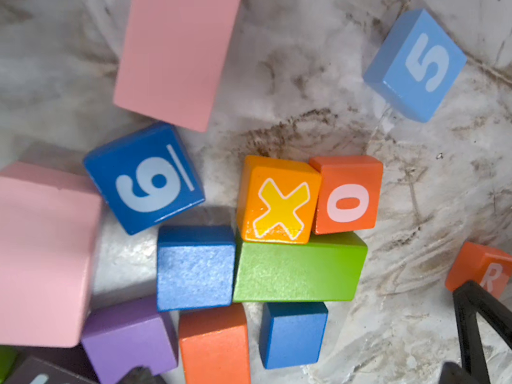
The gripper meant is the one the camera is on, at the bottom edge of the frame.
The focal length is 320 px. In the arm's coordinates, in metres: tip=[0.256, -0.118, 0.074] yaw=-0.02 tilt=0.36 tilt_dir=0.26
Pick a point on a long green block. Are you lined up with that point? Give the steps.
Long green block: at (315, 272)
Going straight down, the gripper lands at: (257, 285)
Error right in the image ≈ 0.026 m
Error up in the image ≈ 0.001 m
Image right, in the arm's axes = (cos(yaw), sin(yaw)) = (cos(-0.02), sin(-0.02)) = (1.000, -0.020)
Image up, in the arm's axes = (-sin(yaw), cos(yaw)) = (0.020, 1.000)
Move = error right × image right + error up × image up = 0.026 × (1.000, -0.020) + 0.001 × (0.020, 1.000) = (0.026, 0.000) m
New position = tip + move = (0.256, -0.118) + (0.026, 0.000) = (0.282, -0.118) m
Distance to move = √(0.026² + 0.000²) = 0.026 m
Lined up (within 0.02 m)? 0.026 ≥ 0.02, so no
